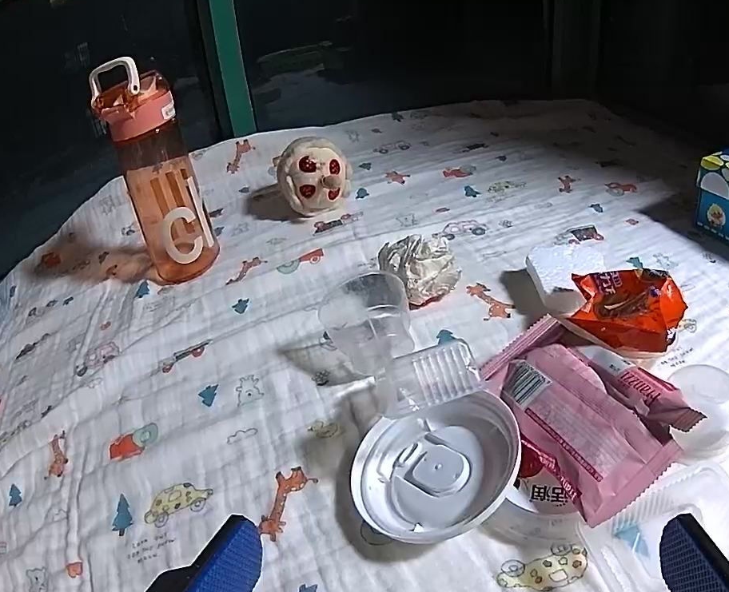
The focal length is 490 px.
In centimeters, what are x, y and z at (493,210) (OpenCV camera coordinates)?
(13.4, -9.4, 50.9)

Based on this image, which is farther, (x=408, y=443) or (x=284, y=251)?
(x=284, y=251)

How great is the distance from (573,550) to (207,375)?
0.286m

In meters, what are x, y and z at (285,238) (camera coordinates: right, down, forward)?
(-0.086, -0.063, 0.527)

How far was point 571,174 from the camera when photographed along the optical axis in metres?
0.570

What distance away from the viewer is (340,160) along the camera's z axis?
21.26 inches

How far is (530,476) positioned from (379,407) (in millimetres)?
109

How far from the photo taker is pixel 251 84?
2.161ft

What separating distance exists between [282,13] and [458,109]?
1.089 ft

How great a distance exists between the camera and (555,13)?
77.0 cm

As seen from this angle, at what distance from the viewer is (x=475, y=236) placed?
18.56 inches

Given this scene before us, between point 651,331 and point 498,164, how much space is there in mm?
414

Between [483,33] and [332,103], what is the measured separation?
29.2 cm

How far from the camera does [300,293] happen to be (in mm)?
423

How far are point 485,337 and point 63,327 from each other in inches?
17.53

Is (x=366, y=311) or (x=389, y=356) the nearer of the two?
(x=389, y=356)

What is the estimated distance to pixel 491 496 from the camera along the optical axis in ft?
0.717

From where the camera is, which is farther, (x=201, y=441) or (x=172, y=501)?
(x=201, y=441)

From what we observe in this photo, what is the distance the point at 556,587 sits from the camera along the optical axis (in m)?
0.192

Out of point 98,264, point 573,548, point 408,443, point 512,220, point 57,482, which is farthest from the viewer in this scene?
point 98,264

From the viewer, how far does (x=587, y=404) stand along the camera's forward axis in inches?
8.70

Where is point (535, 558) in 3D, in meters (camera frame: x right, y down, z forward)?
(0.083, 0.130, 0.210)

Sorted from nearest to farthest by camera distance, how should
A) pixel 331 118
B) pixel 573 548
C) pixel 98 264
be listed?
pixel 573 548 < pixel 98 264 < pixel 331 118
